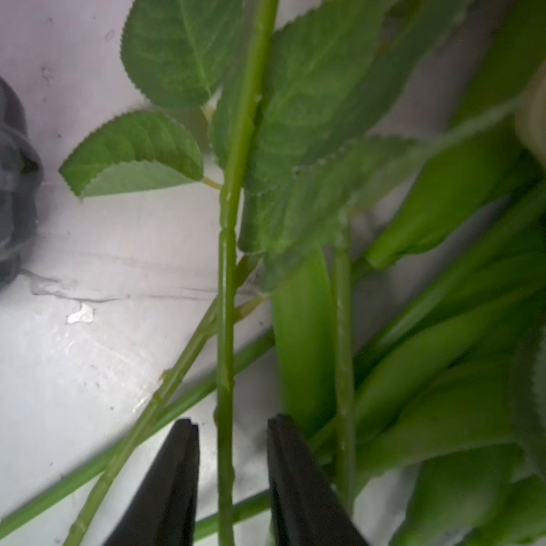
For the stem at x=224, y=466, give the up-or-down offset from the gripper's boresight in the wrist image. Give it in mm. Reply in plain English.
Go 9 mm down.
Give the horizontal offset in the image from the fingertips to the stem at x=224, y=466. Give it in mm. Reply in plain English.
Around 2 mm to the left.
